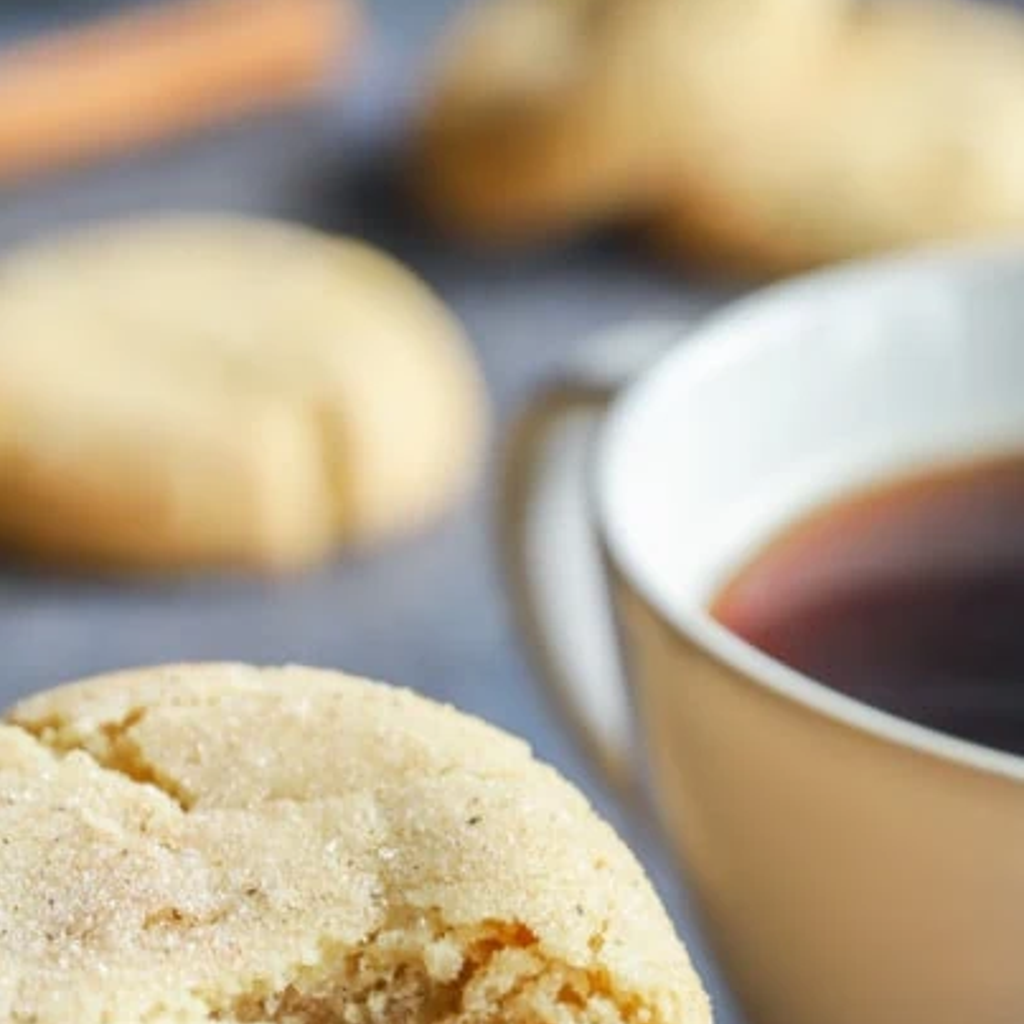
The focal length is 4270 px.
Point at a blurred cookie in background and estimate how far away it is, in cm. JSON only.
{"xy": [186, 400], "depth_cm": 50.1}
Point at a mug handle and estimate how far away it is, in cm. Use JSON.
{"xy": [567, 545], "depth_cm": 38.7}
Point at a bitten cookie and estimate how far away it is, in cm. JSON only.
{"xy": [179, 979], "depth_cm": 26.7}
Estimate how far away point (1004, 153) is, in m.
0.543
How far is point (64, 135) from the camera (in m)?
0.604
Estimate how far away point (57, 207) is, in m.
0.590
